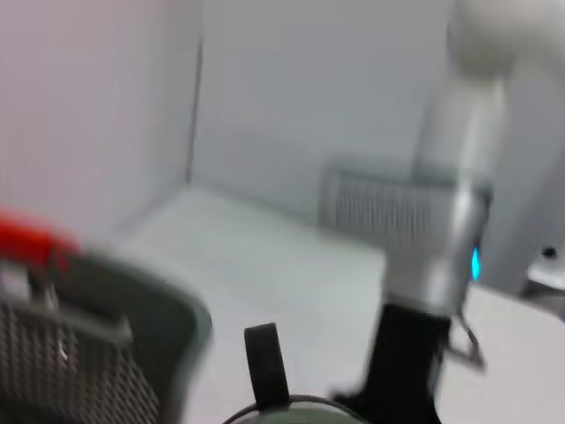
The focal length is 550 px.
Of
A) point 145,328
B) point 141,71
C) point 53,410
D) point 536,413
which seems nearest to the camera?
point 145,328

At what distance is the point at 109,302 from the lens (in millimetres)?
388

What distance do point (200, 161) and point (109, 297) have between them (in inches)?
19.58

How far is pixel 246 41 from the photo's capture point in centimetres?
76.4

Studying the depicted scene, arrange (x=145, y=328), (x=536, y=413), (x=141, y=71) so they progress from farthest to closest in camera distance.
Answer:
(x=141, y=71), (x=536, y=413), (x=145, y=328)

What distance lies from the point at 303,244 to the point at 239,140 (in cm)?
19.1

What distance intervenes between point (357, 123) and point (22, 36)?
0.445 meters

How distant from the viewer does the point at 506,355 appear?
2.180 ft

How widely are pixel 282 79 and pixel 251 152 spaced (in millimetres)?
122

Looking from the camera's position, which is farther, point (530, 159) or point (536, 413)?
point (530, 159)

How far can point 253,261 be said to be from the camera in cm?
71.2

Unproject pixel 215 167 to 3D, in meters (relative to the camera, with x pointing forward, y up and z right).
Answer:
(0.862, 0.070, -0.105)

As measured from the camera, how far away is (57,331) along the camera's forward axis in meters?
0.420

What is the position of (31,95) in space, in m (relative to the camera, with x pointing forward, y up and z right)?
(0.518, 0.108, -0.234)

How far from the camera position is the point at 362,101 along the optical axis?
765 millimetres

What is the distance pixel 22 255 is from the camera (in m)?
0.382

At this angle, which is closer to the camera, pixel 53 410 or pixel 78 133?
pixel 53 410

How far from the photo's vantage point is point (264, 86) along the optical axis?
0.787 meters

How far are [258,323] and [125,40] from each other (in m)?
0.365

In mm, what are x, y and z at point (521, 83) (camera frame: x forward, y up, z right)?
(739, 168, 313)

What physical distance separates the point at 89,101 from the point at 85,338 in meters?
0.296

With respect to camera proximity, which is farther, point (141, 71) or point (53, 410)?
point (141, 71)

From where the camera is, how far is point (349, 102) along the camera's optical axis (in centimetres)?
77.0
